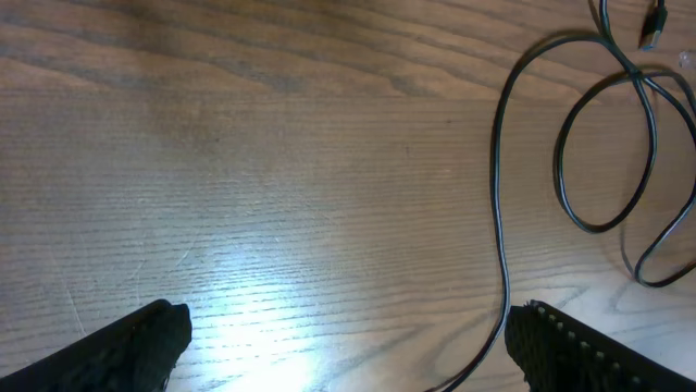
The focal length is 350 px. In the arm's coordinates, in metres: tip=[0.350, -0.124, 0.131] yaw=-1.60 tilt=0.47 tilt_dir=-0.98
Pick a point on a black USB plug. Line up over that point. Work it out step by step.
Black USB plug: at (656, 20)
Where the gripper would land: (264, 211)
Error right in the picture ~ 0.336 m
Error up in the picture ~ 0.146 m
Picture right, in the arm's axes = (cos(yaw), sin(yaw)) = (cos(-1.60), sin(-1.60)) = (-0.029, -1.000)
Picture up, in the arm's axes = (-sin(yaw), cos(yaw)) = (1.000, -0.029)
Move = error right * picture right + error up * picture up = 0.336 * (-0.029, -1.000) + 0.146 * (1.000, -0.029) = (0.136, -0.340) m
New position = tip + move = (0.350, -0.124) + (0.136, -0.340) = (0.486, -0.464) m
Distance to move = sqrt(0.136**2 + (-0.340)**2) = 0.366 m
Already lined up (within 0.02 m)? 0.366 >= 0.02, so no
